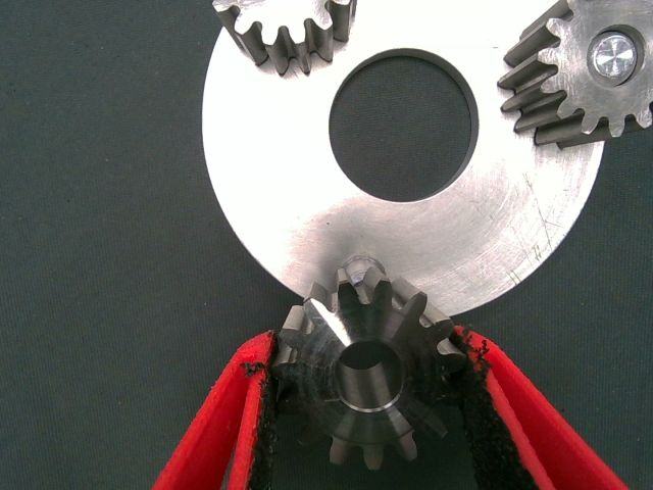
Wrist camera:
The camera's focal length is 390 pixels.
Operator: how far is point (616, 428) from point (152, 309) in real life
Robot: The distance is about 190mm.
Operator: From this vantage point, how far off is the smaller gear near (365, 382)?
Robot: Depth: 88mm.
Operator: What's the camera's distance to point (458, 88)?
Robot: Roughly 141mm from the viewpoint.
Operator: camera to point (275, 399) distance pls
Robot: Close to 84mm.
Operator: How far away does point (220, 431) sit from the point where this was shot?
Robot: About 71mm.
